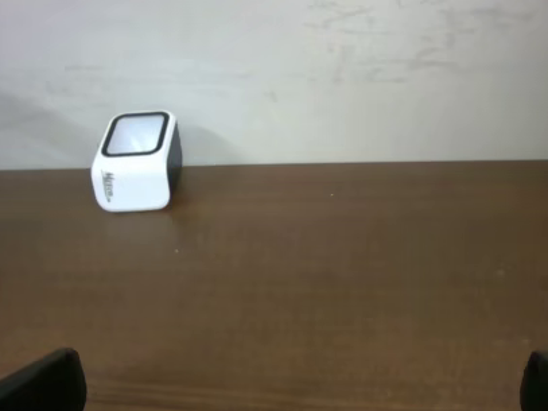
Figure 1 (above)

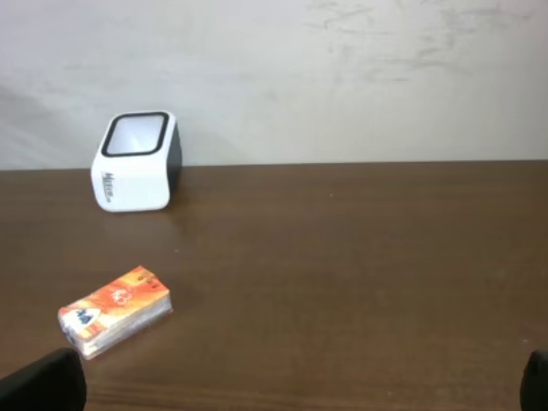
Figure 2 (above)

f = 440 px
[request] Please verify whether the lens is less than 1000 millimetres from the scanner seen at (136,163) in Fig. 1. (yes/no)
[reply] yes
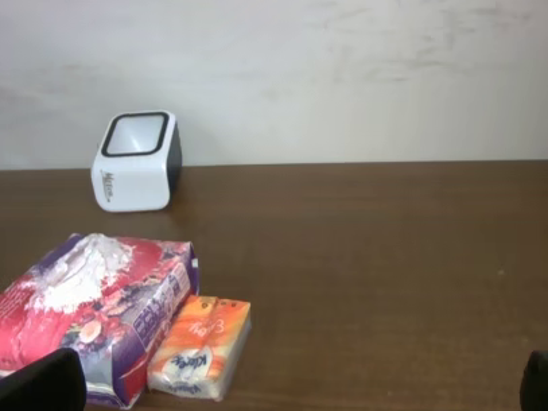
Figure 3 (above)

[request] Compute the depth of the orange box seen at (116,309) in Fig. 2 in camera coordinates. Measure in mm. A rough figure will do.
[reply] about 342 millimetres
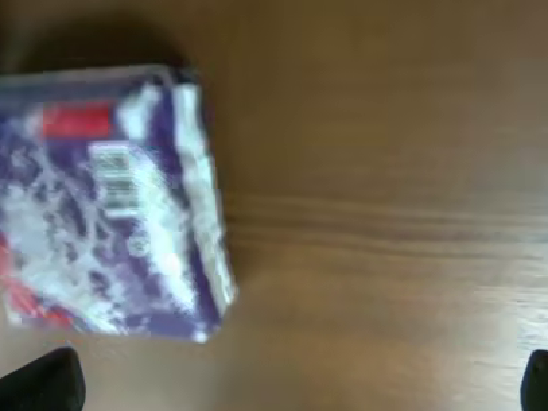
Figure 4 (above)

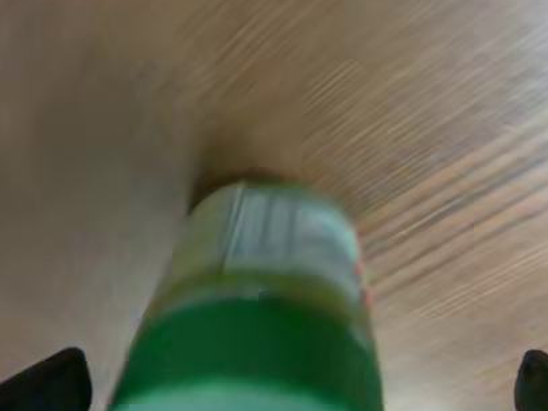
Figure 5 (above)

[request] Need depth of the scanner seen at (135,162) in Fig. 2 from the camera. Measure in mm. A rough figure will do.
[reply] about 520 millimetres
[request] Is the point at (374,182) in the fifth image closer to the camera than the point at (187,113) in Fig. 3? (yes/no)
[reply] yes
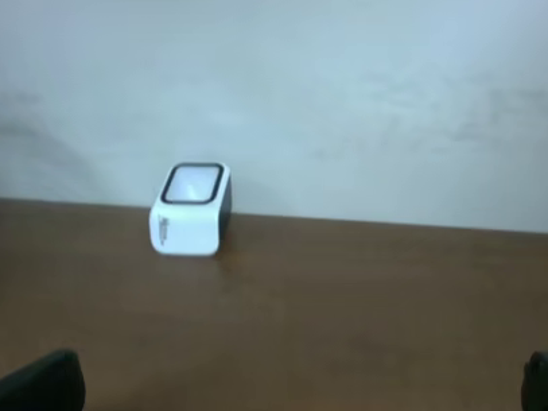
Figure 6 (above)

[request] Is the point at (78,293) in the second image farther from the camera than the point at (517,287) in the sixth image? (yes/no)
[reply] no
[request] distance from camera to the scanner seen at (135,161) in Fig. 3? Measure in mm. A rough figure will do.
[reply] about 519 millimetres
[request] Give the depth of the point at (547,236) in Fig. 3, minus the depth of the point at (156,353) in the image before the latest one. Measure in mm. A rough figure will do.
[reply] 330 millimetres
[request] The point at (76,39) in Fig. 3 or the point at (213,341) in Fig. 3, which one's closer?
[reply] the point at (213,341) in Fig. 3
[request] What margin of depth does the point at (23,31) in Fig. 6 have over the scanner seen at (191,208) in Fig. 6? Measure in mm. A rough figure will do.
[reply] about 98 millimetres
